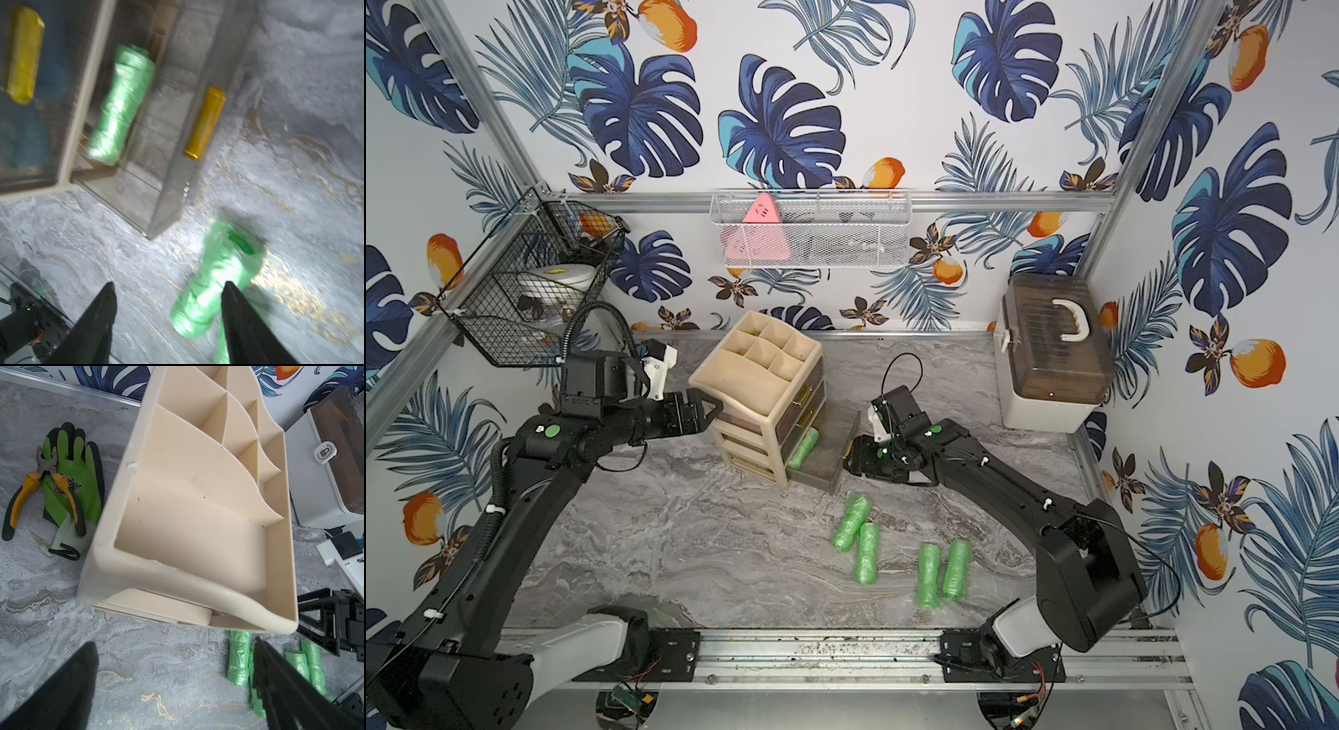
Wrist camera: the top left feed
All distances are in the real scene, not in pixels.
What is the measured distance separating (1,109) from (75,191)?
0.20 m

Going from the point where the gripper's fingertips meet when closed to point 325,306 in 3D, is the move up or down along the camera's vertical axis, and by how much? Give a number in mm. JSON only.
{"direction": "down", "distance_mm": 46}

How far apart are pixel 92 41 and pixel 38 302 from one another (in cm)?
47.2

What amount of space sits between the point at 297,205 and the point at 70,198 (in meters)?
0.31

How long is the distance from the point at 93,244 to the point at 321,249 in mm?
285

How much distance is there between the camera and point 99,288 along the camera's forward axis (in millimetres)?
310

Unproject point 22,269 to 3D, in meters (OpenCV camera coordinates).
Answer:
(-0.351, 0.178, 0.428)

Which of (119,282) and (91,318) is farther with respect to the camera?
(119,282)

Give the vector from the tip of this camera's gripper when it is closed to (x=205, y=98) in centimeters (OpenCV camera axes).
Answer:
(2.0, -10.2, 4.2)

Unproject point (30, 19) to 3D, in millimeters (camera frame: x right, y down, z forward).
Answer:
(-85, -85, 107)

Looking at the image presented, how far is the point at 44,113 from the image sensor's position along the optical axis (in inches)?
5.76

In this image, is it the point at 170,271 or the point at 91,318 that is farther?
the point at 170,271

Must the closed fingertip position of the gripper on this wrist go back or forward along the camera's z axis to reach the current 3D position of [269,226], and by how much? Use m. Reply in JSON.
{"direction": "forward", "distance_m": 0.093}

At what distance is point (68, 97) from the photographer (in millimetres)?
155

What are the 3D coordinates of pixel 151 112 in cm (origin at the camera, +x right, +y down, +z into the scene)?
(-3.7, -7.5, 23.1)

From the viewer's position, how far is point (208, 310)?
0.19m

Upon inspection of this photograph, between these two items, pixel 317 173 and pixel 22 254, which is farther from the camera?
pixel 22 254

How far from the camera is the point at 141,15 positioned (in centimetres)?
21.6

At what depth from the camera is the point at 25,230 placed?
40.2 cm

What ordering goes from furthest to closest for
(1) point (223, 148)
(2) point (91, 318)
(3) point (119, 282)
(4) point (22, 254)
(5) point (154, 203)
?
(4) point (22, 254) → (3) point (119, 282) → (5) point (154, 203) → (1) point (223, 148) → (2) point (91, 318)

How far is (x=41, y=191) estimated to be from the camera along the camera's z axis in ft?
0.57

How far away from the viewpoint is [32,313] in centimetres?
39.1

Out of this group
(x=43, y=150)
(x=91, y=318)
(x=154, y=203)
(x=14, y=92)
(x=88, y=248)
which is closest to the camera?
(x=91, y=318)

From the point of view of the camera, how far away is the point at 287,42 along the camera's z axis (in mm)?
166

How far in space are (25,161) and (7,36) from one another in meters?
0.08

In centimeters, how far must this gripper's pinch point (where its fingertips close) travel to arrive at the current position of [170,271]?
15.7
